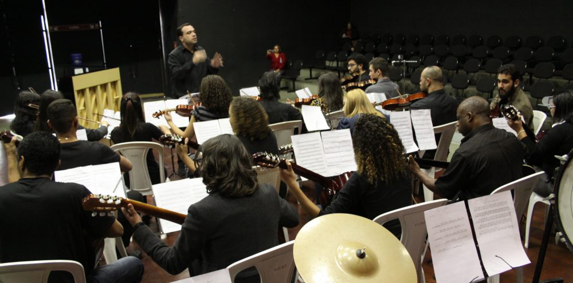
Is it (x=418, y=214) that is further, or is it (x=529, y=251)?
(x=529, y=251)

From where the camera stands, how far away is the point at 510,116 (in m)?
3.30

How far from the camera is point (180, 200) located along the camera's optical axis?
7.92 ft

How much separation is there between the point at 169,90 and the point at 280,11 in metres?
3.71

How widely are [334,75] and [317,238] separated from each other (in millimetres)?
3451

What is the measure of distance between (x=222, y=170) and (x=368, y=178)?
81 cm

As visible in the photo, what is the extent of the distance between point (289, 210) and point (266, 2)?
10.3 meters

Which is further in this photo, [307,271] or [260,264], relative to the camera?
[260,264]

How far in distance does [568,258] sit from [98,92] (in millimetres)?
6641

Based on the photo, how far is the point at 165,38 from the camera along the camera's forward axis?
10977 millimetres

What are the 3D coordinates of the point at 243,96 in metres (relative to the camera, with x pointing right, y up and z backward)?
(-0.33, 0.34, -3.31)

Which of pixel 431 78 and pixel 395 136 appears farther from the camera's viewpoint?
pixel 431 78

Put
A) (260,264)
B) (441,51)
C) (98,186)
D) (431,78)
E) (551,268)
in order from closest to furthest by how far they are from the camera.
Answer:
(260,264) < (98,186) < (551,268) < (431,78) < (441,51)

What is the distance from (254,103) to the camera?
123 inches

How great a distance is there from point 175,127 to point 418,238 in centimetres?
268

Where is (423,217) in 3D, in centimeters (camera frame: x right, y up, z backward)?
(71, -40, -224)

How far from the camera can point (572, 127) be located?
3264mm

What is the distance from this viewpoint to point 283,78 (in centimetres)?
1170

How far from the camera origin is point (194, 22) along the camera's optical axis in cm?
1055

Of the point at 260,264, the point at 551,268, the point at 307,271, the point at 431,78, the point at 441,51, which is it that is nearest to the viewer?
the point at 307,271

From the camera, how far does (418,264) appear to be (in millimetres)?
2396

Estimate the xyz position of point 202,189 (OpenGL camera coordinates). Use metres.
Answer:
(-0.48, -0.27, -2.46)

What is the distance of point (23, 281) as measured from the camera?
71.2 inches
